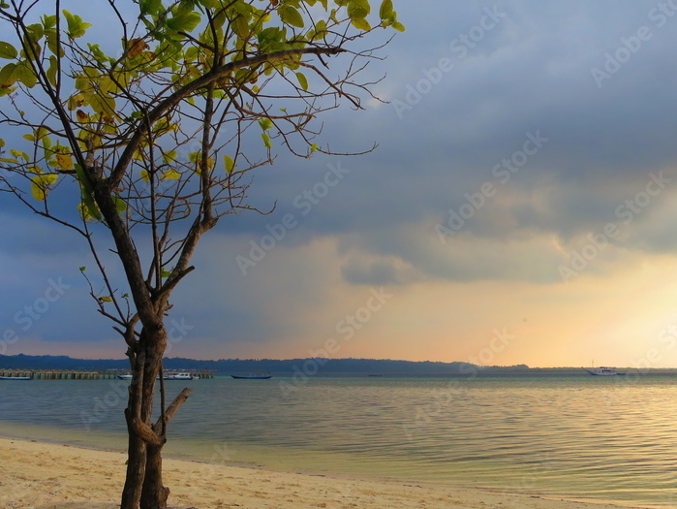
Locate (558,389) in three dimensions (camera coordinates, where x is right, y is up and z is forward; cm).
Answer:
(2544, -1556, 6303)

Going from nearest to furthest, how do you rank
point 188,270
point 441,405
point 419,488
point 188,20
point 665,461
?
point 188,20 < point 188,270 < point 419,488 < point 665,461 < point 441,405

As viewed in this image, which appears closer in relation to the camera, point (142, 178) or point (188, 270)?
point (188, 270)

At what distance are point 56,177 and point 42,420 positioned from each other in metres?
28.6

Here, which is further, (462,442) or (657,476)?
(462,442)

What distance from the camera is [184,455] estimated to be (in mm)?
15808

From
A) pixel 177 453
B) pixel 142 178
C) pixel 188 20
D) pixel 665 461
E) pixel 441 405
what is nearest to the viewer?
pixel 188 20

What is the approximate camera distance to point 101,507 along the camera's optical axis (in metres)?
6.12

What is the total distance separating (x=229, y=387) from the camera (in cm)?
7873

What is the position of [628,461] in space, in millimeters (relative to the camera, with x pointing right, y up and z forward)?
(7271, -5179, 13551)

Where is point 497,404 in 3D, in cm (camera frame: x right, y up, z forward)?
(1026, -967, 3543)

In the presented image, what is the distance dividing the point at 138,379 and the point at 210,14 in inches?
57.4

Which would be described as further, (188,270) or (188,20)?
(188,270)

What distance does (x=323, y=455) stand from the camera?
624 inches

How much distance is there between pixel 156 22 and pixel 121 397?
52.1m

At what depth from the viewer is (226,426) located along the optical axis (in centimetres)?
2416

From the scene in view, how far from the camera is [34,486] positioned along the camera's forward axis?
8.44 meters

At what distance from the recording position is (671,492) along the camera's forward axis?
33.8ft

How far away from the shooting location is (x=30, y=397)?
48.4 metres

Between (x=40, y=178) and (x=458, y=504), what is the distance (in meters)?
8.09

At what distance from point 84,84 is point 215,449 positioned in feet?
54.3

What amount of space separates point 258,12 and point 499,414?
91.4ft

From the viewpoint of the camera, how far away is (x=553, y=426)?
21.9 metres
